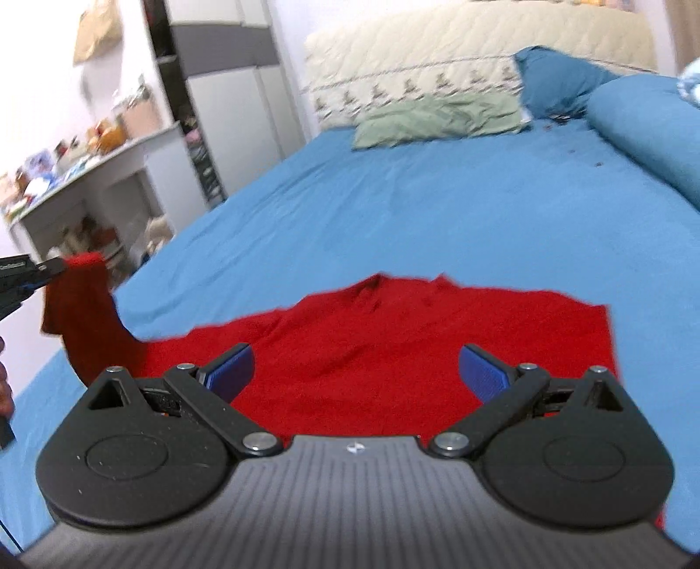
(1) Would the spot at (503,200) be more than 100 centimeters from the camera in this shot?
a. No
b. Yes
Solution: a
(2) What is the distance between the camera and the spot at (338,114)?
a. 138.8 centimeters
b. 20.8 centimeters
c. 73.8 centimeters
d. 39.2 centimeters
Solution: a
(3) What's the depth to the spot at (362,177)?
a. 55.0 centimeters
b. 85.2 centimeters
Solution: b
